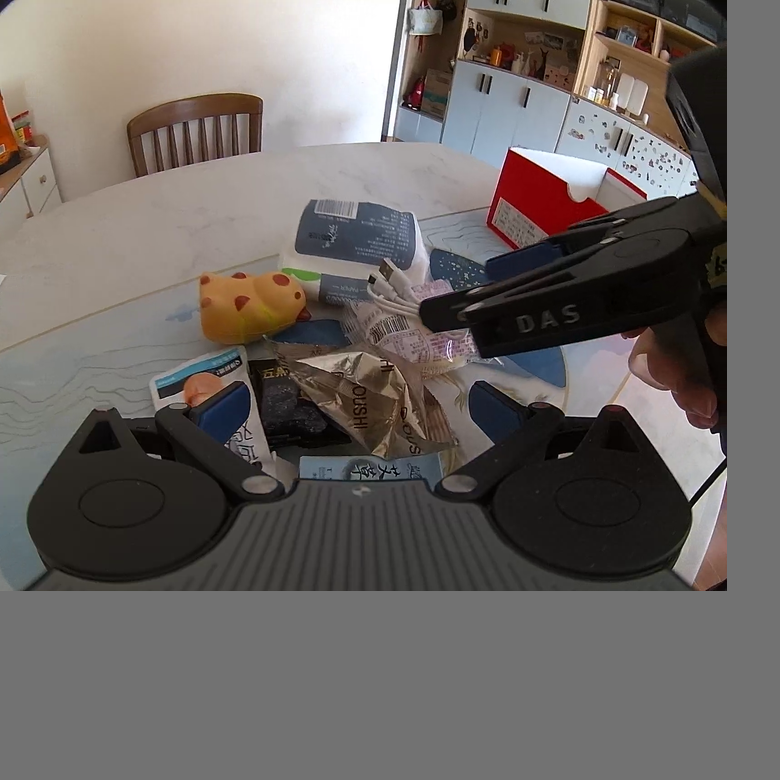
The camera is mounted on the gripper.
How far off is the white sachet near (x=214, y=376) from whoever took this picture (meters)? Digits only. 0.198
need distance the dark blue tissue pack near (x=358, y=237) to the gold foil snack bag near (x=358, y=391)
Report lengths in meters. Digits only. 0.148
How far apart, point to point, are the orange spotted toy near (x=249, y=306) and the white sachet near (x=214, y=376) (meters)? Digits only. 0.050
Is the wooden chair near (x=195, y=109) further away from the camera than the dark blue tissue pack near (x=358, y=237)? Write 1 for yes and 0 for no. 1
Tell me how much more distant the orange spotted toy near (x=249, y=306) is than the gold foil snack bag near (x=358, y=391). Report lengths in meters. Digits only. 0.067
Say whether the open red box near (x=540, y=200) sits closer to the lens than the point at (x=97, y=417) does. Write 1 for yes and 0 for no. 0
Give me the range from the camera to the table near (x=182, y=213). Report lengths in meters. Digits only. 0.362
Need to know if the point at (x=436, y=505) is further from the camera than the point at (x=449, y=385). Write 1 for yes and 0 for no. 0
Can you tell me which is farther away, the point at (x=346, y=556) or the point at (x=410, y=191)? point at (x=410, y=191)
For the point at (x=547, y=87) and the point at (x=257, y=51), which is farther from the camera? point at (x=547, y=87)
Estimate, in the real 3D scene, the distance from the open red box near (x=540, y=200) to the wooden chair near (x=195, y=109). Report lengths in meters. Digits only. 1.007
